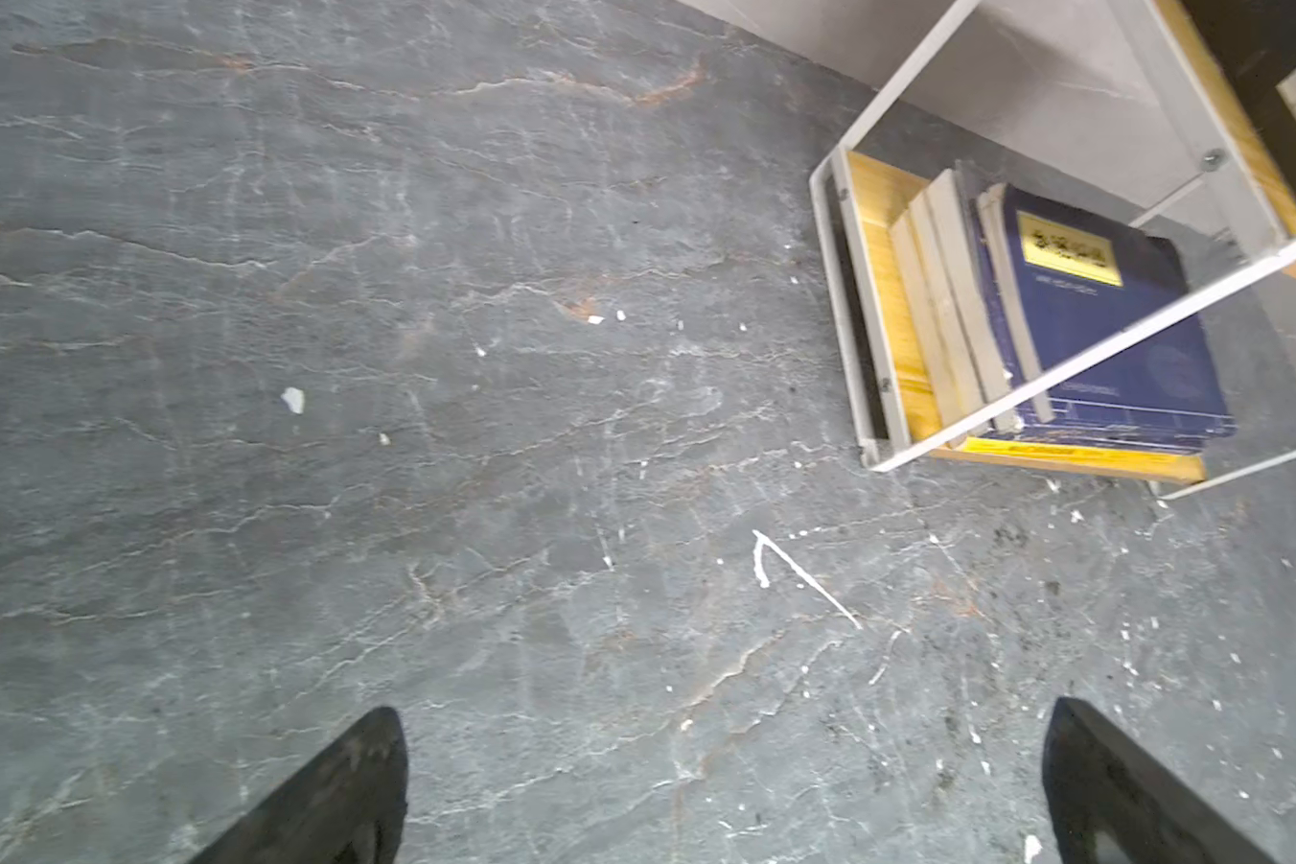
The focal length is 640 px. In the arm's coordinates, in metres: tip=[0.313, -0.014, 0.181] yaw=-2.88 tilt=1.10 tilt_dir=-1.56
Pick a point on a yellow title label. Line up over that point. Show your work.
Yellow title label: pixel (1058, 248)
Where the gripper would land: (518, 794)
Gap right in the picture: about 0.238 m
Gap up in the picture: about 0.247 m
Picture right, in the arm's axes = (cos(yaw), sin(yaw)) = (cos(-2.88), sin(-2.88)) = (-0.966, -0.259)
Picture up, in the arm's axes = (-sin(yaw), cos(yaw)) = (0.259, -0.966)
Move = gap right * picture right + gap up * picture up = 0.238 * (-0.966, -0.259) + 0.247 * (0.259, -0.966) = (-0.166, -0.300) m
Target = tip + move = (0.313, -0.014) + (-0.166, -0.300) = (0.147, -0.314) m
Distance to move = sqrt((-0.166)^2 + (-0.300)^2) = 0.343 m
Lined up to begin with (within 0.02 m)? 0.343 >= 0.02, so no
